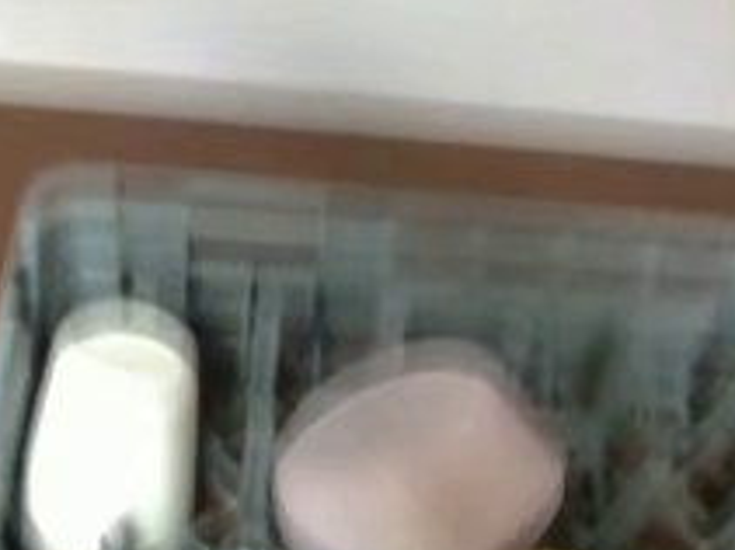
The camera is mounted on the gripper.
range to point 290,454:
46 cm
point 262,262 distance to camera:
53 cm
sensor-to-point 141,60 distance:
64 cm
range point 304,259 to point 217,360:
7 cm
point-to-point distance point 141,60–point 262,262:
18 cm
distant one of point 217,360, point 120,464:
Point 217,360
